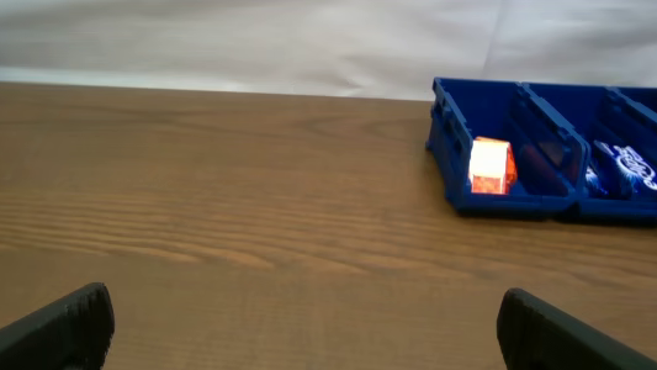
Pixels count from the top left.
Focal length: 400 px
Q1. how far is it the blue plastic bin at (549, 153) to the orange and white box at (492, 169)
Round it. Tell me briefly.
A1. Roughly 6 centimetres in a straight line.

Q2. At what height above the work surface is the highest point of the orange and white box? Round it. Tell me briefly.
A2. Its top is 6 centimetres up.

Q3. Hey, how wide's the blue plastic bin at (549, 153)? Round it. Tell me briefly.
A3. About 16 centimetres across.

